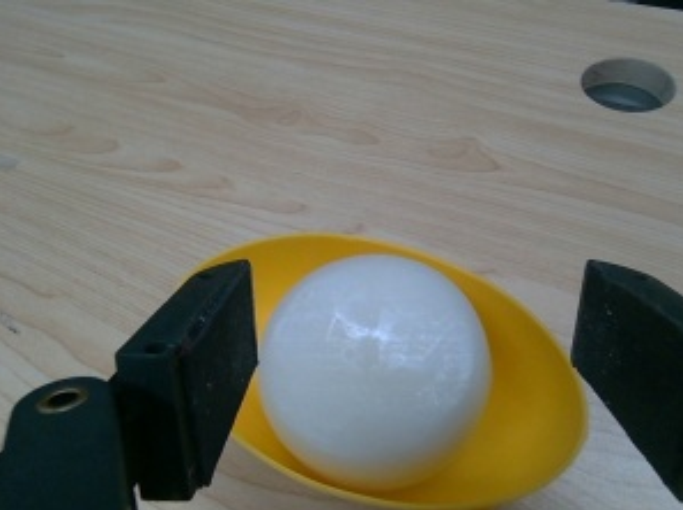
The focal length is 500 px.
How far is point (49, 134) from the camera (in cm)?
31.2
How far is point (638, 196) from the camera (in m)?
0.24
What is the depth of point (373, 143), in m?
0.28
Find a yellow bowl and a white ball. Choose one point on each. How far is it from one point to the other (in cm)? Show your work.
Yellow bowl: pixel (523, 446), depth ≈ 13.6 cm
White ball: pixel (373, 350), depth ≈ 13.3 cm
Offset in the image plane ≈ 4.9 cm
Depth offset = 13.6 - 13.3 = 0.3 cm
Total distance = sqrt(offset in the image plane^2 + depth offset^2) = sqrt(4.9^2 + 0.3^2) = 4.9 cm
